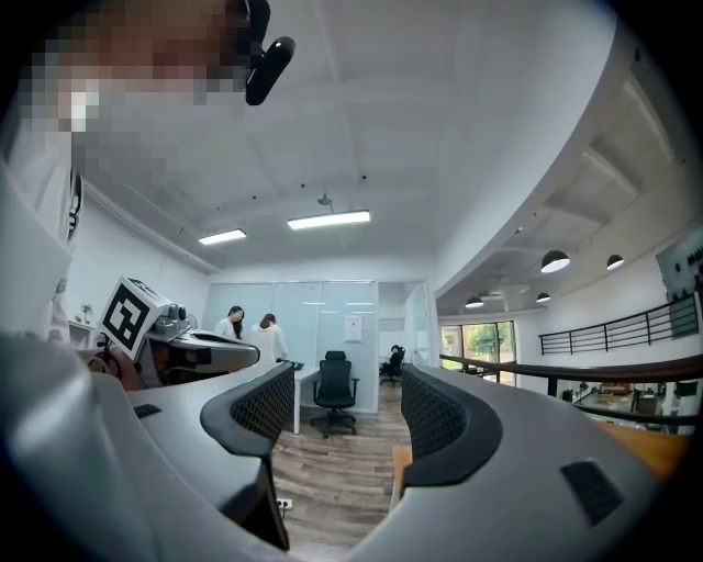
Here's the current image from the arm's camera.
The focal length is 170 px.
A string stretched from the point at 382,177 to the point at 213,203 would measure 3.48 m.
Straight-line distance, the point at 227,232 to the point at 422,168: 3.30 m.
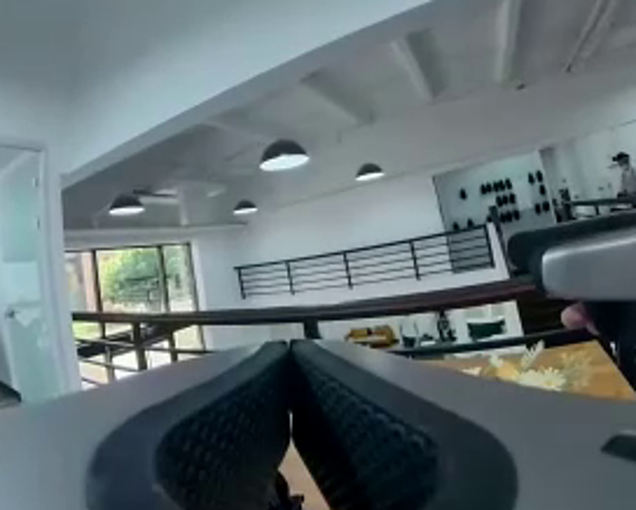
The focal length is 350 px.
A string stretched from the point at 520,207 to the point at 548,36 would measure 3.75 m.
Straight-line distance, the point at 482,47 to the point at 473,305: 5.06 m.
